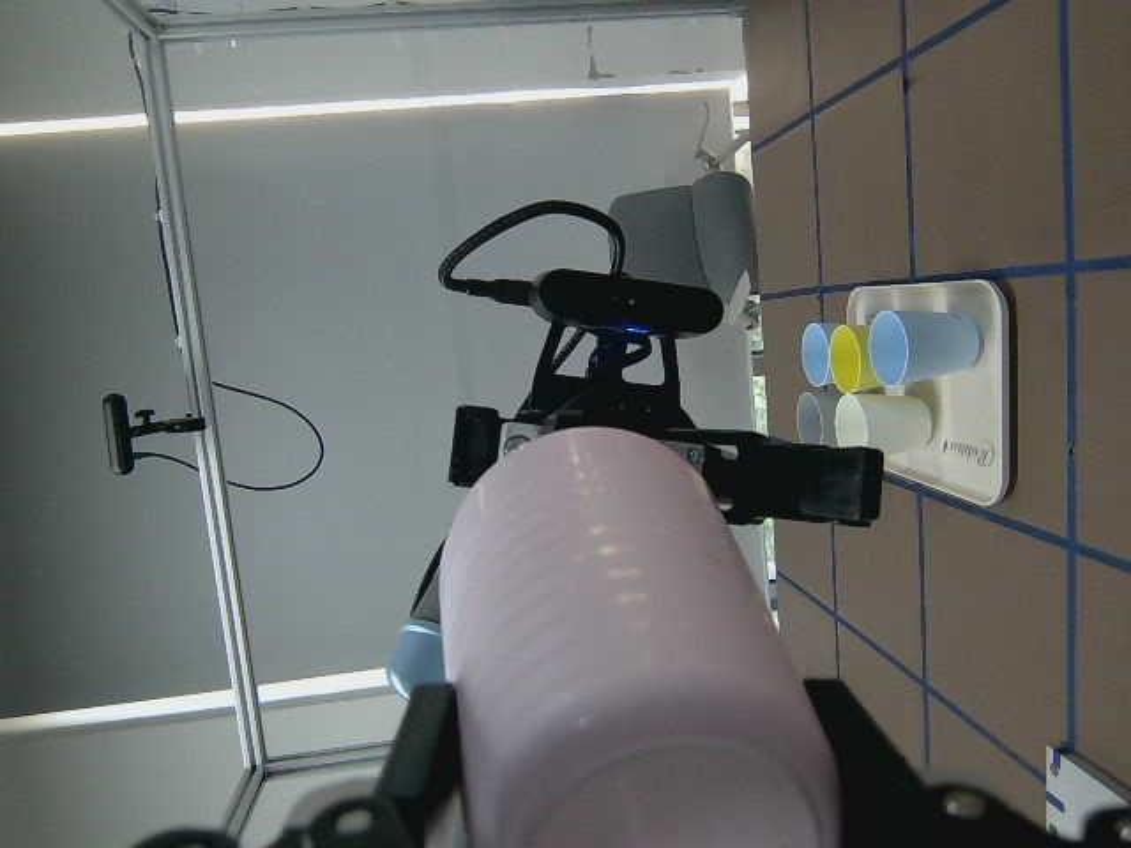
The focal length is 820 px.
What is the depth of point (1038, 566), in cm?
75.4
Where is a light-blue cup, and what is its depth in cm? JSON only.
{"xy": [912, 345], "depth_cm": 78.2}
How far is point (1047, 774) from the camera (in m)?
0.76
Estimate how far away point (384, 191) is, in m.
2.04
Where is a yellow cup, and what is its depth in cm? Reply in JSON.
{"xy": [854, 375], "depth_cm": 91.0}
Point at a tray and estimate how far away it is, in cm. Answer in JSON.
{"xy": [964, 460], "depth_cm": 85.1}
